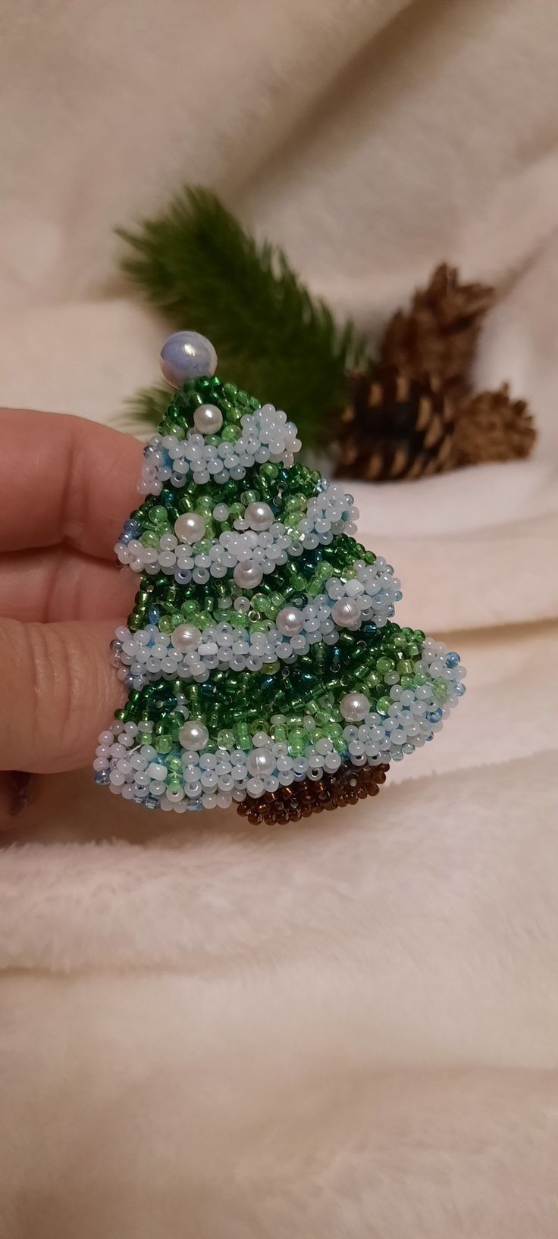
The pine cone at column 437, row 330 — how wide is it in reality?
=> 21 mm
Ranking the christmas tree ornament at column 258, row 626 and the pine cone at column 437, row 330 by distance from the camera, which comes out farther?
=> the pine cone
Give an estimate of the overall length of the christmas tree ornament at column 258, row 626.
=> 56 mm
